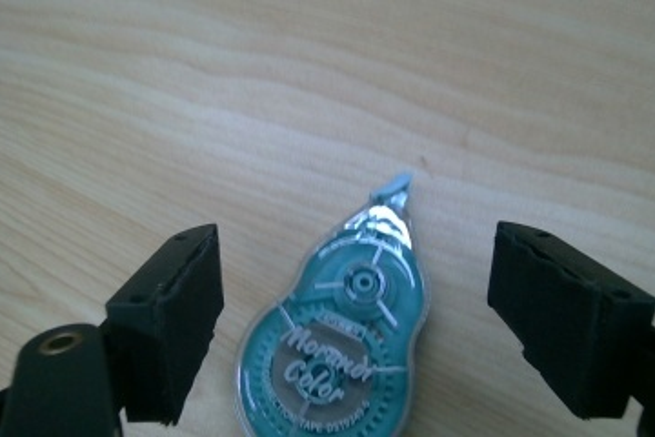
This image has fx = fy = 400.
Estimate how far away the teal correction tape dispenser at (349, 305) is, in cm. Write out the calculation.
Actual size ≈ 4.6 cm
Edges: (272, 305), (426, 305)
Apparent size = 426 − 272 = 154 px
Distance from the camera = focal length × actual size ÷ apparent size = 400 × 4.6 ÷ 154 = 11.9 cm
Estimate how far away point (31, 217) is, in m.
0.147
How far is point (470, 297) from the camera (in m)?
0.128
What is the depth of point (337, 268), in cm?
12.2
